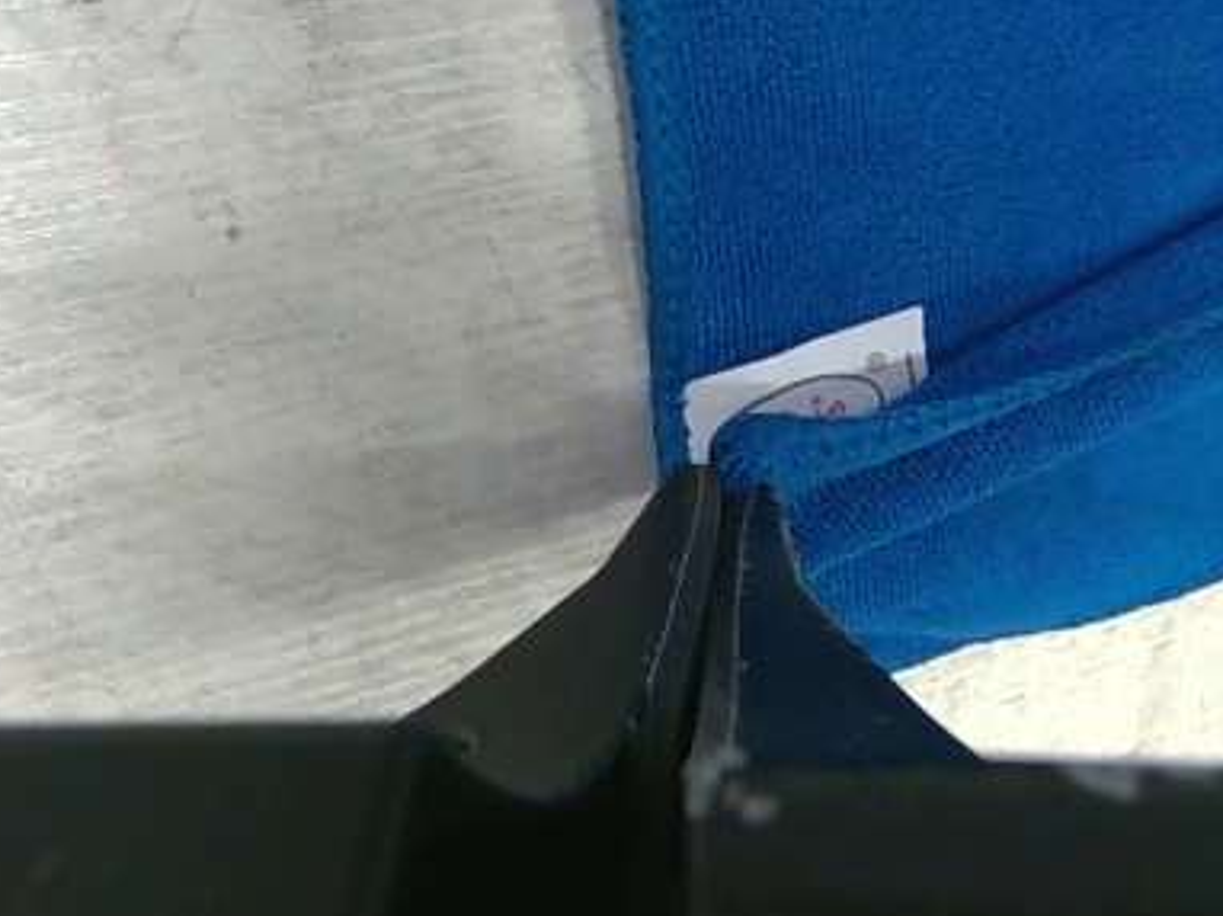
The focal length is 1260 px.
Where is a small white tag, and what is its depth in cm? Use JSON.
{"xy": [818, 373], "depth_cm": 16.5}
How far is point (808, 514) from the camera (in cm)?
17.1
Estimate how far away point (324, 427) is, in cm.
14.6
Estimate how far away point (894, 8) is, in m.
0.15
